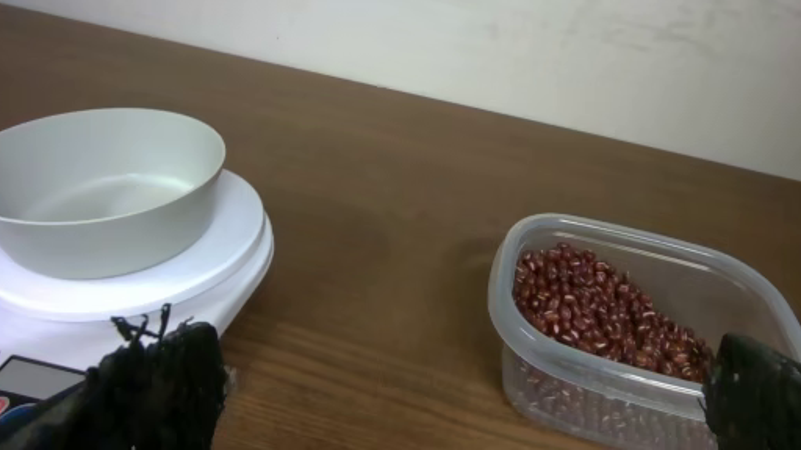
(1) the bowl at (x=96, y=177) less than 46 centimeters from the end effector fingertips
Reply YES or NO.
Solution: YES.
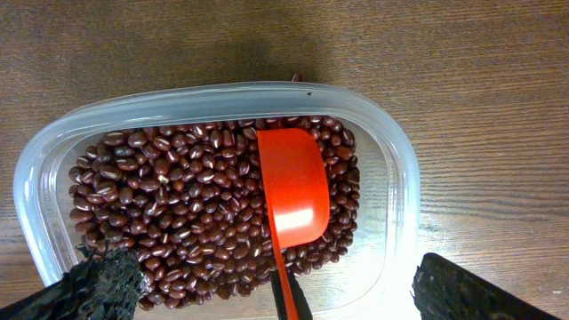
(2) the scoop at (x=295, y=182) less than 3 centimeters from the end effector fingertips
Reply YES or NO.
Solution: NO.
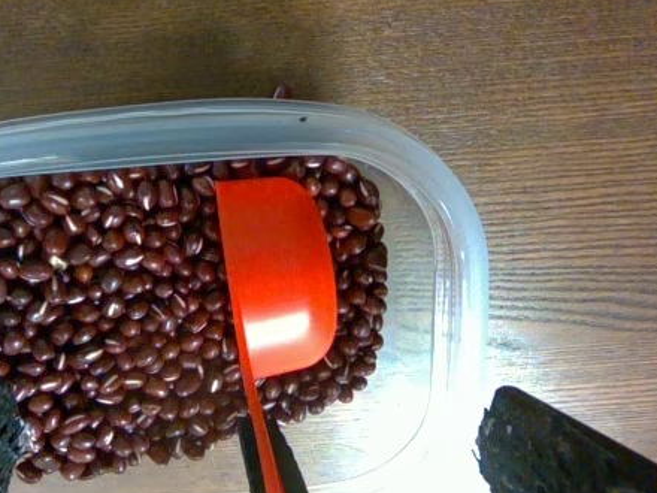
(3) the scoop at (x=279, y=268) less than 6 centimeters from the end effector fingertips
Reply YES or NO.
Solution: YES.
